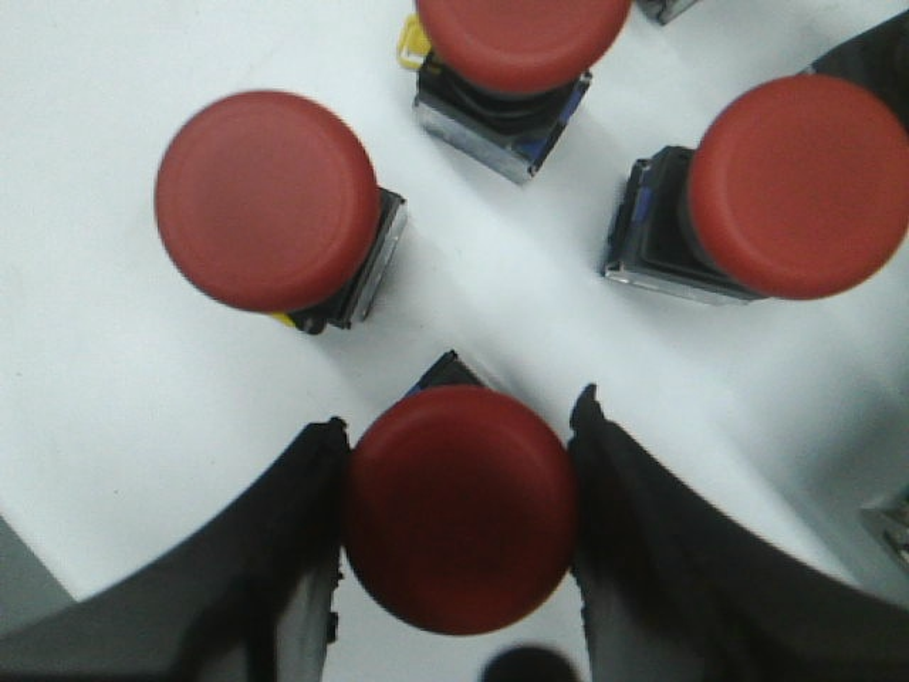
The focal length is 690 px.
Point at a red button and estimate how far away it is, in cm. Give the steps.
Position in the image: (266, 192)
Edge pixels: (188, 122), (345, 280)
Apparent span = sqrt((345 - 188)^2 + (280 - 122)^2) = 223 px
Actual span ≈ 3.8 cm
Depth = focal length * actual span / apparent span = 690 * 3.8 / 223 = 11.8 cm
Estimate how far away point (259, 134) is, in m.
0.120
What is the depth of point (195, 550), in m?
0.077
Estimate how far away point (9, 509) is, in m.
0.193
